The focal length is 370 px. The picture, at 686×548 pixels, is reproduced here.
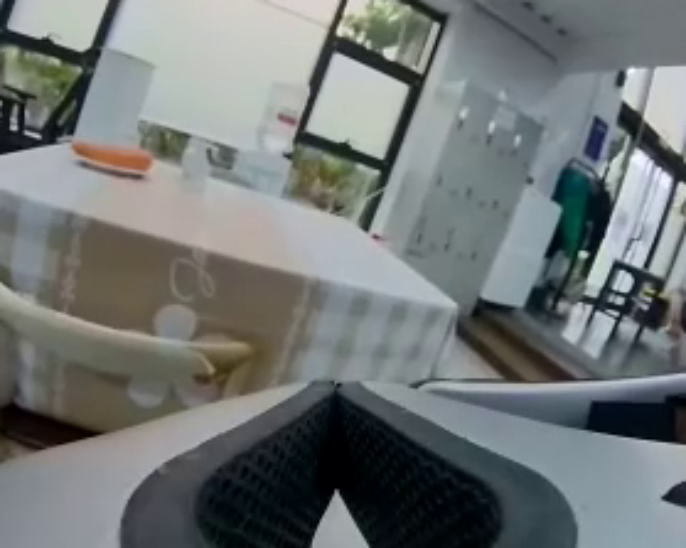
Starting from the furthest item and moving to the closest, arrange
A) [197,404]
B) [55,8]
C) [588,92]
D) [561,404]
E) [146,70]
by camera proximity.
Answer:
[588,92] > [55,8] > [146,70] > [197,404] > [561,404]

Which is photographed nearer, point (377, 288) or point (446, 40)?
point (377, 288)

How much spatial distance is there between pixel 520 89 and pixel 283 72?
2.15 m

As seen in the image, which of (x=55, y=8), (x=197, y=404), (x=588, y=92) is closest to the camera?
(x=197, y=404)

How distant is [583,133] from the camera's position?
11.016 ft

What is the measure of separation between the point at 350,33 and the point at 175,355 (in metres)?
3.07

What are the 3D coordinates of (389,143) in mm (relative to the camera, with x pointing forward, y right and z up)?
(3130, 423, 1142)

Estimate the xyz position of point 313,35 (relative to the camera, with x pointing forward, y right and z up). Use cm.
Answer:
(260.8, -23.1, 192.4)

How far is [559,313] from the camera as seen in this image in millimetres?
3634

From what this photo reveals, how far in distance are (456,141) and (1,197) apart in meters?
2.65

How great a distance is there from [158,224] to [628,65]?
3.61 m

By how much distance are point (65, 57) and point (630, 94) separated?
5.97 m

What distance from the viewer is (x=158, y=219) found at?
19.45 inches

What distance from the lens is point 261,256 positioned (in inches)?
20.78

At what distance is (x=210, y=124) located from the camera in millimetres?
2663

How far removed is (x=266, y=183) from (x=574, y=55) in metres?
3.11

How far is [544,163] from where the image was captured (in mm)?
3091

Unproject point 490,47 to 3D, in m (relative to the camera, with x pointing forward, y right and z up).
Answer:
(2.746, 1.325, 1.926)

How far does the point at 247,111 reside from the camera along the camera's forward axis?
2709 millimetres

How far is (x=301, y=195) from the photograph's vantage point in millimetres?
3071

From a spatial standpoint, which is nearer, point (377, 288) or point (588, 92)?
point (377, 288)

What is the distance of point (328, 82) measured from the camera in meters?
2.77
